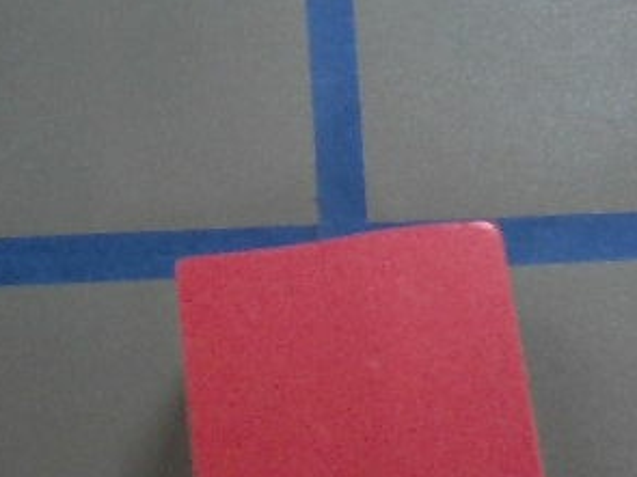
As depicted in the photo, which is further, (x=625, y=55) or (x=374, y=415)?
(x=625, y=55)

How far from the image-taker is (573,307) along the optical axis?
199mm

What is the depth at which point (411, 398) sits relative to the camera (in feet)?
0.477

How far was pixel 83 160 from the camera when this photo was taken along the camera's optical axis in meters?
0.209

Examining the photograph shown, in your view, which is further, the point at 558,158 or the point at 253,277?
the point at 558,158

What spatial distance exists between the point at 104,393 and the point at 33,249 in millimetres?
34

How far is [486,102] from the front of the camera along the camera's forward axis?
0.688 ft

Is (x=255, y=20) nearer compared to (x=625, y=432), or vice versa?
(x=625, y=432)

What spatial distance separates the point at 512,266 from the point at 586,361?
2.4 centimetres

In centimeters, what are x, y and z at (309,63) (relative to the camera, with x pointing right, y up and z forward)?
(-0.2, 3.7, 21.3)

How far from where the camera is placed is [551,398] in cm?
19.4

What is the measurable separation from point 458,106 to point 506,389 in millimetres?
81

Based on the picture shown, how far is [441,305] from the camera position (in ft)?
0.488

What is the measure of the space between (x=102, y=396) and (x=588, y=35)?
12.5cm

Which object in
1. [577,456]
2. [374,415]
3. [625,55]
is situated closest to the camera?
[374,415]

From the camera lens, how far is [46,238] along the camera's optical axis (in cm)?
20.5

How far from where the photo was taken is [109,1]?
218mm

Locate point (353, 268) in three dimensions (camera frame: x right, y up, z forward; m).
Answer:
(0.005, -0.005, 0.150)

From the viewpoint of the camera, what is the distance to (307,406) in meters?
0.145

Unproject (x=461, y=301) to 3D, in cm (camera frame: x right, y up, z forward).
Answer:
(2.1, -0.9, 14.9)

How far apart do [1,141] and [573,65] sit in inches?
4.76

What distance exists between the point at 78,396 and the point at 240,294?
0.064m

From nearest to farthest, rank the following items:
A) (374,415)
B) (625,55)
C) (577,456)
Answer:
(374,415) < (577,456) < (625,55)
